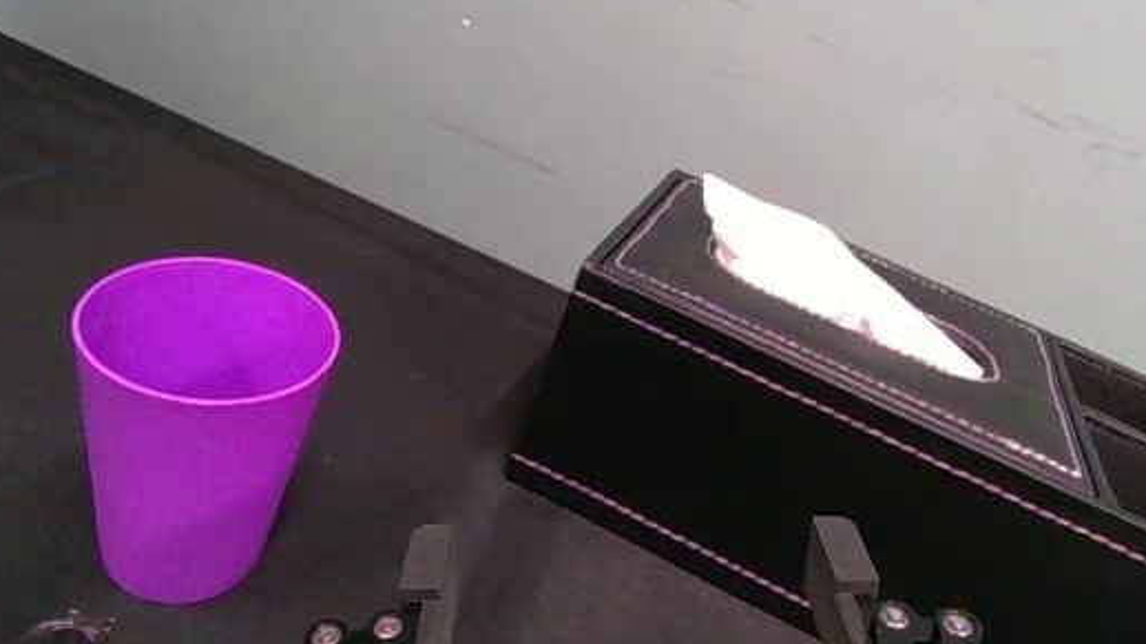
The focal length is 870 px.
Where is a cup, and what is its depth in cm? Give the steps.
Location: (206, 357)
Edge pixels: (196, 257), (237, 582)
Apparent span = √((237 − 196)² + (582 − 257)²) = 328 px
Physical span ≈ 9.3 cm
Depth = focal length × physical span / apparent span = 870 × 9.3 / 328 = 24.7 cm
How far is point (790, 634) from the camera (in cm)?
30.5
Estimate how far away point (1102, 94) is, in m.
0.563
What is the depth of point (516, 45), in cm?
68.9
